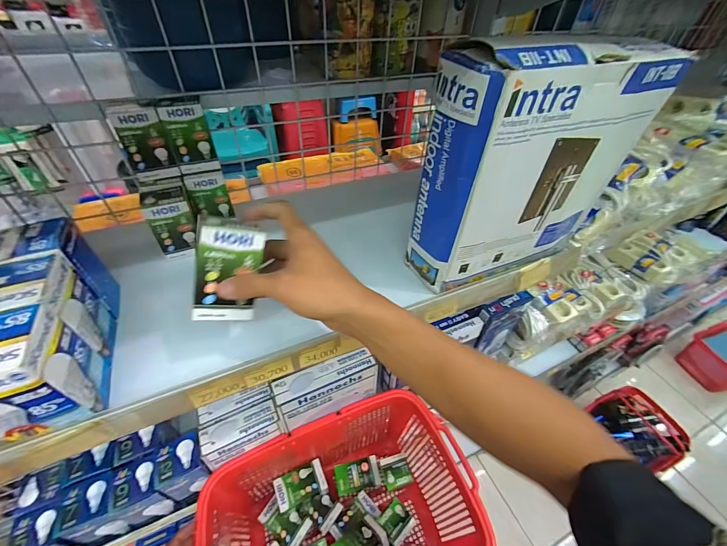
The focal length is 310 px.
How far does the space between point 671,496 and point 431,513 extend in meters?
0.513

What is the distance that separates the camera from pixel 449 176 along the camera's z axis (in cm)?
32.2

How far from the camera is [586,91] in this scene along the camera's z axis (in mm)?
278

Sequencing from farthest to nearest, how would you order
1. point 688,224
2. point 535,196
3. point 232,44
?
point 688,224
point 232,44
point 535,196

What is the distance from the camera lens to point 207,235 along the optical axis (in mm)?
262

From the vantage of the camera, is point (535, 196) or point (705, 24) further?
point (705, 24)

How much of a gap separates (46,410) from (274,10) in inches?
20.20

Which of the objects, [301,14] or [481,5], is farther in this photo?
[301,14]

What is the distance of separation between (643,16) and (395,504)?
1203 millimetres

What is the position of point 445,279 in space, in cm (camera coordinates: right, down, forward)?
(10.7, 0.8, 40.5)

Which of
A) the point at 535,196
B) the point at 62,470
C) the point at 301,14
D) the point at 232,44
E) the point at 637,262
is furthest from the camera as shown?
the point at 637,262

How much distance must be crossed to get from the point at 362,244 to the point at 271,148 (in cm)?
24.3

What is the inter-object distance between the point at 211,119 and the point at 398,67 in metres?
0.334

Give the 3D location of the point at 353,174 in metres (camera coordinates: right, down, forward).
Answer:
(-0.020, -0.204, 0.648)

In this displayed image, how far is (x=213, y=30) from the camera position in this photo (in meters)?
0.409

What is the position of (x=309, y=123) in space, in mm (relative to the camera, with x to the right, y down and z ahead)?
(-98, -269, 562)

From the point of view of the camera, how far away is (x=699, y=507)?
4.666ft

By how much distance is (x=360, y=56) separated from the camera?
19.96 inches

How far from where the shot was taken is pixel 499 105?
0.844ft

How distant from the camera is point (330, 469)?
2.202 ft

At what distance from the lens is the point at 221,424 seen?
0.512m

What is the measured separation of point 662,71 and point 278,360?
47.2 centimetres

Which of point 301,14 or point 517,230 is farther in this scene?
point 301,14
